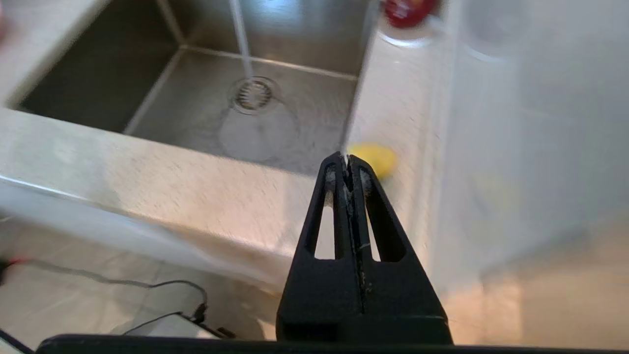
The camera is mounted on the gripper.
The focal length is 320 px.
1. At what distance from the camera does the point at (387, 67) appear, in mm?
roughly 514 mm
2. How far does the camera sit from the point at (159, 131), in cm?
roughly 71 cm
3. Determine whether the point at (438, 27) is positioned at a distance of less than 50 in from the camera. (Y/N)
Y
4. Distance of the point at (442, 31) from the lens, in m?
roughly 0.52 m
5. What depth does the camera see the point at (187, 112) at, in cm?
roughly 74 cm
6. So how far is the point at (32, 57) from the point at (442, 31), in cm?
roughly 69 cm
